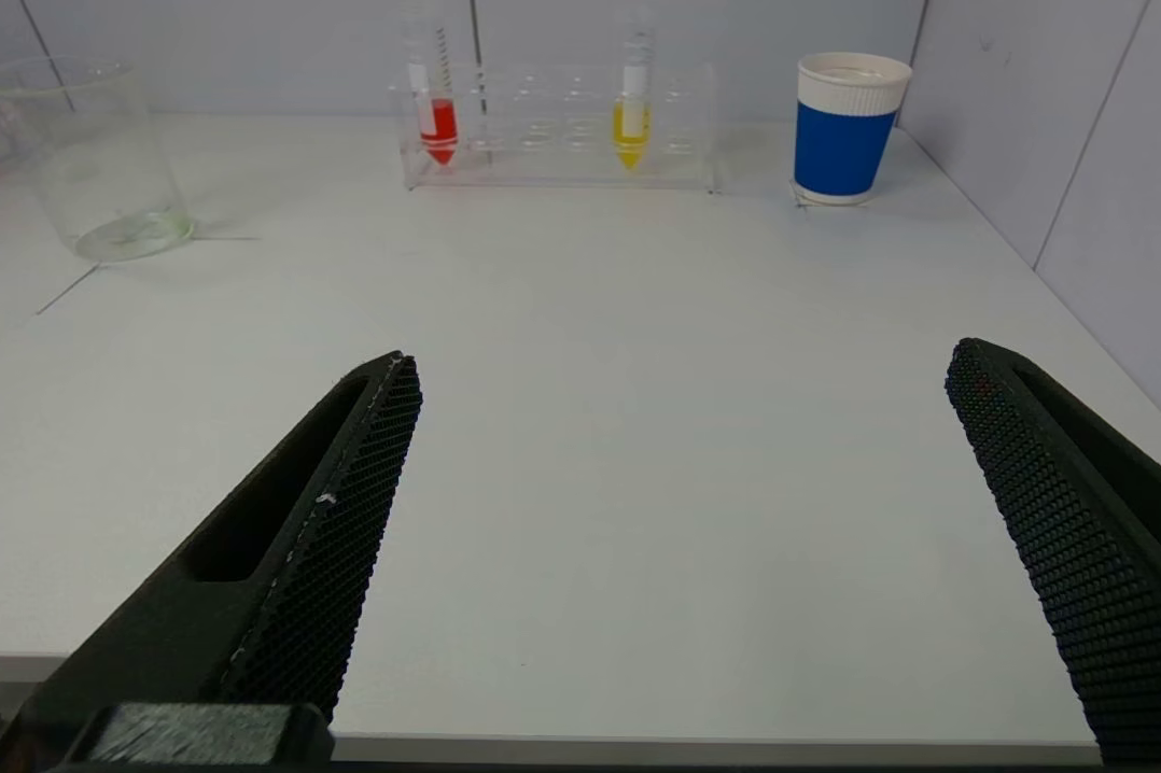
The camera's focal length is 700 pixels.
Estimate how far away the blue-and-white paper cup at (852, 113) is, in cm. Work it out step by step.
Actual size ~ 10.8 cm
Endpoints: (848, 204), (856, 53)
Size in the image = sqrt((856 - 848)**2 + (204 - 53)**2) = 151 px
Depth = focal length * actual size / size in the image = 700 * 10.8 / 151 = 50.1 cm
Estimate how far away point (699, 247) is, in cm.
46.3
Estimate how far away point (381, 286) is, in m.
0.418
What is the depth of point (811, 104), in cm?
47.9
